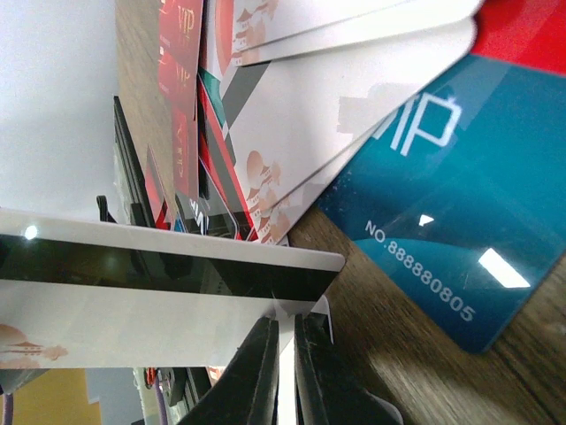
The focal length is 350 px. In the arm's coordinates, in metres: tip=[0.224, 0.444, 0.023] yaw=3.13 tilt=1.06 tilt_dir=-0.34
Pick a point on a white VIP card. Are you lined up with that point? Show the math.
White VIP card: pixel (417, 15)
Spot straight below the gripper: (294, 334)
Offset right in the picture ≈ 0.036 m
Offset up in the picture ≈ 0.070 m
Picture right, in the arm's axes = (cos(yaw), sin(yaw)) = (cos(3.13), sin(3.13)) = (-1.000, 0.012)
Picture up, in the arm's axes = (-sin(yaw), cos(yaw)) = (-0.012, -1.000)
Move = offset right · picture right + offset up · picture up = 0.036 · (-1.000, 0.012) + 0.070 · (-0.012, -1.000) = (-0.037, -0.070) m
Target = tip + move = (0.224, 0.444) + (-0.037, -0.070) = (0.187, 0.374) m
Distance to move = √((-0.037)² + (-0.070)²) = 0.079 m
Lined up (within 0.02 m)? 0.079 ≥ 0.02, so no
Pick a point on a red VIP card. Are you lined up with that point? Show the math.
Red VIP card: pixel (183, 130)
Spot straight below the gripper: (294, 334)
Offset right in the picture ≈ -0.112 m
Offset up in the picture ≈ 0.064 m
Picture right, in the arm's axes = (cos(yaw), sin(yaw)) = (cos(3.13), sin(3.13)) = (-1.000, 0.012)
Picture up, in the arm's axes = (-sin(yaw), cos(yaw)) = (-0.012, -1.000)
Move = offset right · picture right + offset up · picture up = -0.112 · (-1.000, 0.012) + 0.064 · (-0.012, -1.000) = (0.111, -0.065) m
Target = tip + move = (0.224, 0.444) + (0.111, -0.065) = (0.335, 0.379) m
Distance to move = √(0.111² + (-0.065)²) = 0.129 m
Lined up (within 0.02 m)? 0.129 ≥ 0.02, so no
